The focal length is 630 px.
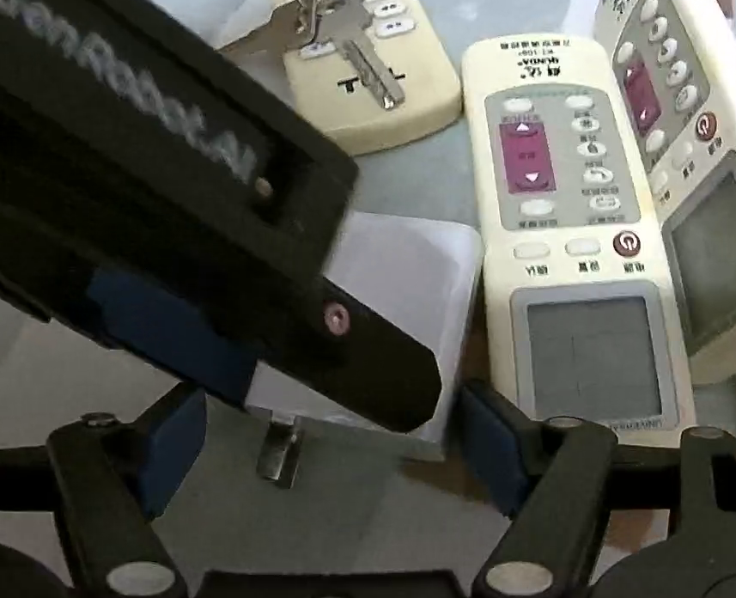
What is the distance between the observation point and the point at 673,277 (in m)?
0.153

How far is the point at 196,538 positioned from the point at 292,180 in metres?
0.118

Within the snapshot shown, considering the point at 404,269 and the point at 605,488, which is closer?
the point at 605,488

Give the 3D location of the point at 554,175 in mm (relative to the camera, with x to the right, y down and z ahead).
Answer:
(52, -33, 170)

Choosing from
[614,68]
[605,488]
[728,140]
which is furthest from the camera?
[614,68]

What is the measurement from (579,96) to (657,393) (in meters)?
0.093

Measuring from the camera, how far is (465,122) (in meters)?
0.200

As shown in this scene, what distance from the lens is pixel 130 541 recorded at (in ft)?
0.207

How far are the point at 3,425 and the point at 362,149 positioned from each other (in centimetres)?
14.4

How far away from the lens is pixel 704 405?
15.1 cm

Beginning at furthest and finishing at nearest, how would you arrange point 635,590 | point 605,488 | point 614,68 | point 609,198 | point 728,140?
1. point 614,68
2. point 609,198
3. point 728,140
4. point 605,488
5. point 635,590

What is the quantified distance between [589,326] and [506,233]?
0.033 metres

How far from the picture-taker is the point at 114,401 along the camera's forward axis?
6.84 inches

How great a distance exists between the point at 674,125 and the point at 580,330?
0.066 m

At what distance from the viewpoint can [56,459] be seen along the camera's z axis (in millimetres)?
78

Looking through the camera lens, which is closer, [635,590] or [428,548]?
[635,590]

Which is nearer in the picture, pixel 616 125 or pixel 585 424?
pixel 585 424

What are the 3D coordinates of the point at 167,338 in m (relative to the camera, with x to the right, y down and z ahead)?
(-0.046, 0.010, 0.143)

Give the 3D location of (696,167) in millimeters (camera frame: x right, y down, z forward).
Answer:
(86, -33, 149)

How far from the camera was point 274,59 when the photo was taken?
0.214 metres

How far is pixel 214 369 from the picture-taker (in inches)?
5.86

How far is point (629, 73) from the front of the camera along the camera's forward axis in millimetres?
181
